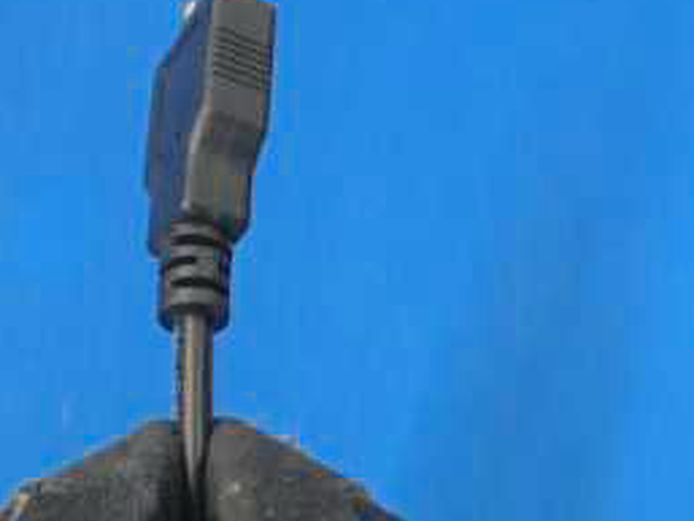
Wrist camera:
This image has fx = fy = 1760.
From the viewpoint of this photo, pixel [625, 20] is 27.4 cm away.
Pixel [506, 22] has a depth from the camera of 27.2 cm.
The distance between the lens and pixel [49, 381] is 23.6 cm.
From where the picture was taken, pixel [428, 139] is about 26.1 cm away.
Seen from the camera, of pixel [82, 398] and pixel [201, 446] the further one is pixel [82, 398].
In the real scene, pixel [49, 381] and pixel [428, 139] are separated by 6.7 cm, point to point.
Pixel [52, 198] appears at a camera distance of 24.8 cm.
